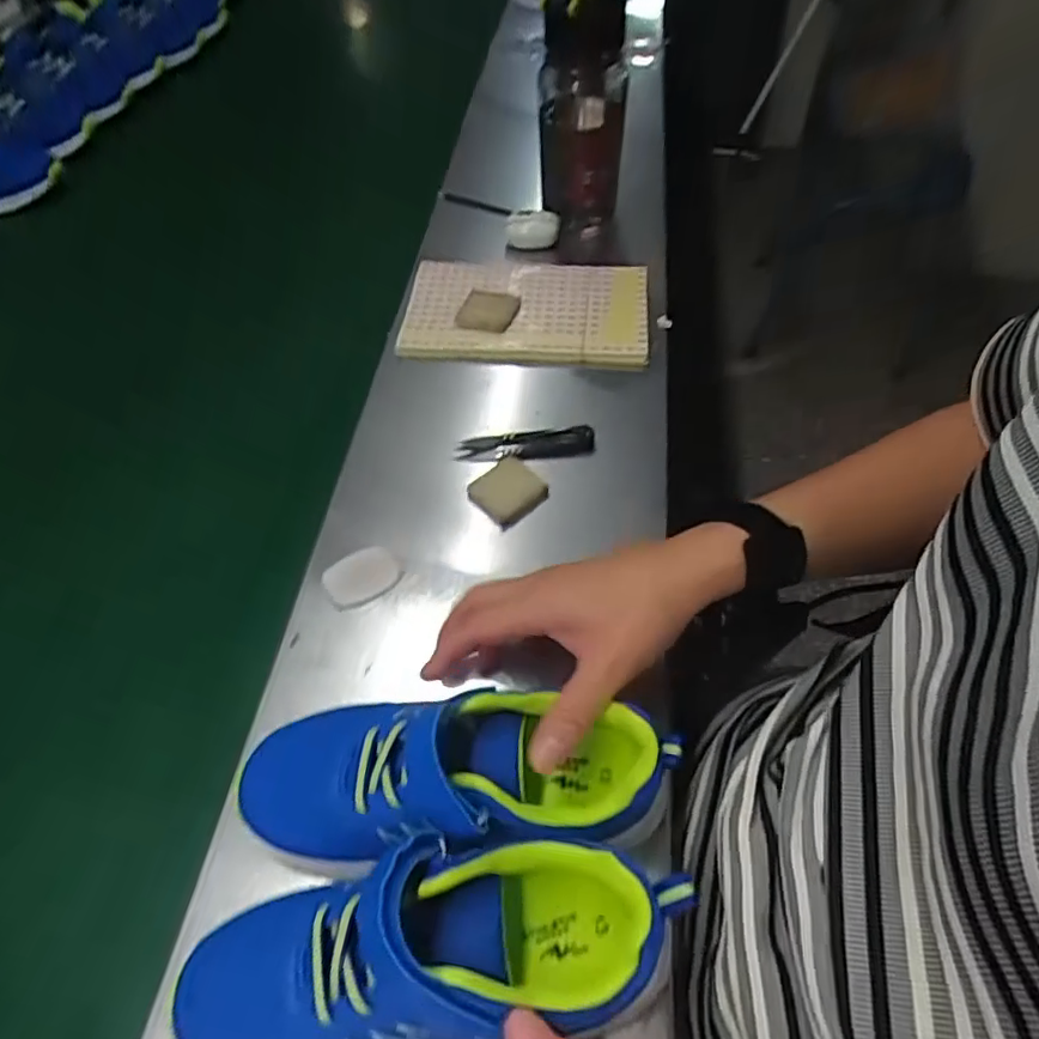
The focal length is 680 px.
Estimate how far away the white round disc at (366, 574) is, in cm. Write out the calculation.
Edge pixels: (326, 594), (398, 558)
True span across the view ≈ 5.3 cm
Span in the image = √((398 − 326)² + (594 − 558)²) = 80 px
Depth = focal length × true span / span in the image = 680 × 5.3 / 80 = 45.0 cm
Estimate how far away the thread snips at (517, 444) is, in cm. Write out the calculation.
Edge pixels: (456, 454), (594, 438)
True span across the view ≈ 10.5 cm
Span in the image = √((594 − 456)² + (454 − 438)²) = 139 px
Depth = focal length × true span / span in the image = 680 × 10.5 / 139 = 51.4 cm
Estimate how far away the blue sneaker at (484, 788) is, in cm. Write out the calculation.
Edge pixels: (237, 794), (679, 756)
True span across the view ≈ 21.1 cm
Span in the image = √((679 − 237)² + (794 − 756)²) = 444 px
Depth = focal length × true span / span in the image = 680 × 21.1 / 444 = 32.3 cm
